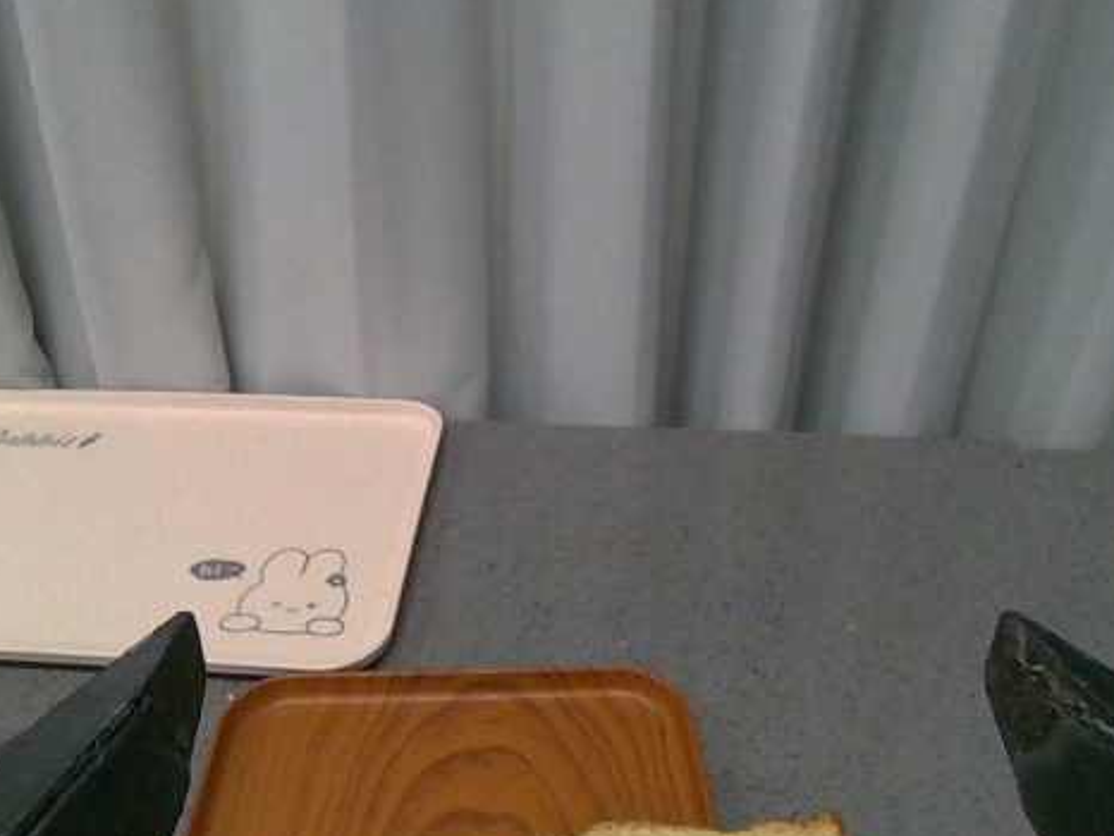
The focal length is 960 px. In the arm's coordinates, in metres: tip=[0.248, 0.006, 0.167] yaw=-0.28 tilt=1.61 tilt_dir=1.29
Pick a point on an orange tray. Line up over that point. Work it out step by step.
Orange tray: at (366, 798)
Going straight down, the gripper lands: below the image
Gap right in the image ~ -0.072 m
Gap up in the image ~ 0.212 m
Image right, in the arm's axes = (cos(yaw), sin(yaw)) = (cos(-0.28), sin(-0.28)) = (0.961, -0.276)
Image up, in the arm's axes = (-sin(yaw), cos(yaw)) = (0.276, 0.961)
Move = gap right * image right + gap up * image up = -0.072 * (0.961, -0.276) + 0.212 * (0.276, 0.961) = (-0.011, 0.224) m
New position = tip + move = (0.248, 0.006) + (-0.011, 0.224) = (0.237, 0.230) m
Distance to move = sqrt((-0.011)**2 + 0.224**2) = 0.224 m
Lined up before moving (within 0.02 m)? 0.224 >= 0.02, so no
